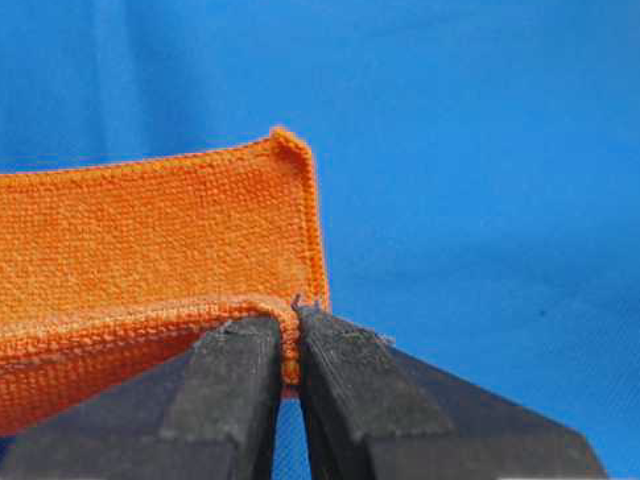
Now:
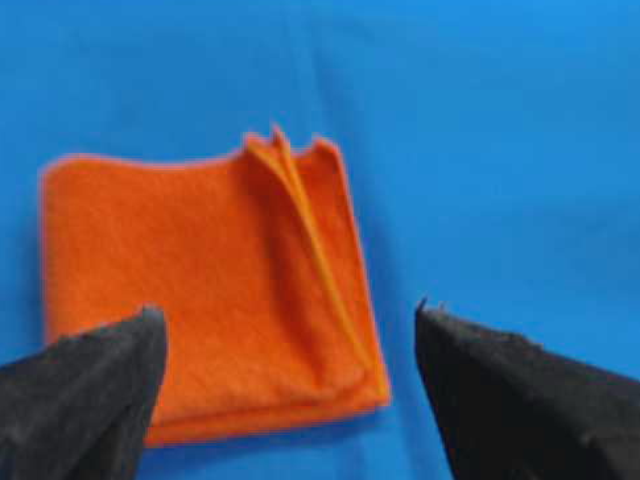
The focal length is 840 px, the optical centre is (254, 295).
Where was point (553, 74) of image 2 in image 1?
[488, 26]
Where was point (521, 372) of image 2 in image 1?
on the gripper
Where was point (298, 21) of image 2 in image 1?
out of view
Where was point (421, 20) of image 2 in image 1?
out of view
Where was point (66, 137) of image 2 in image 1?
out of view
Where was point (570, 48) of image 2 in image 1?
out of view
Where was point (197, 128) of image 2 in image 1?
out of view
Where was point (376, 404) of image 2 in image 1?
out of view
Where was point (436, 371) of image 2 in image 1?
on the gripper
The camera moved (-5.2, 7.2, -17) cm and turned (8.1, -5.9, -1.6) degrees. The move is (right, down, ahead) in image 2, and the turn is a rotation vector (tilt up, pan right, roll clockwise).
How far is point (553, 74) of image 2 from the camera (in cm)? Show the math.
In image 1: (488, 26)
Lens distortion: small
With the camera's turn undone = (488, 26) rotated by (-8.1, 5.9, 1.6) degrees = (580, 153)
Disparity in y = 153 − 74 = 79 px
Pixels from centre = 153 − 295 = -142 px
Depth = (focal length × move down − pixels from centre × move ahead) / disparity = (840 × 7.2 − (-142) × (-17)) / 79 = (6048 − 2414) / 79 = 3634 / 79 = 46.0 cm
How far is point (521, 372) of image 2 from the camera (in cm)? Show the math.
In image 1: it moves with the camera, so can't triangulate
Depth ≈ 10.7 cm
